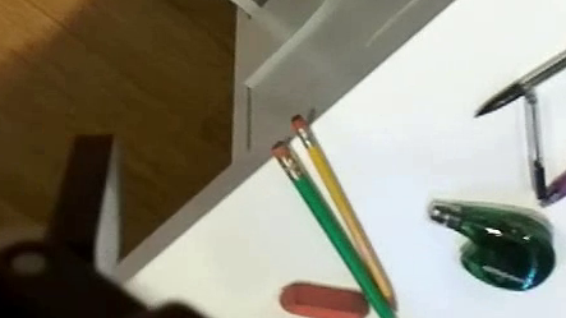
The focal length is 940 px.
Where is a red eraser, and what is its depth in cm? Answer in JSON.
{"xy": [326, 303], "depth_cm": 61.5}
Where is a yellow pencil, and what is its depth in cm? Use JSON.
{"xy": [298, 121], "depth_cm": 54.9}
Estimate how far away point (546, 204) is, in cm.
56.8
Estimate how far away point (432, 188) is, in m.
0.573
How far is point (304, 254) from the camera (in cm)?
60.5
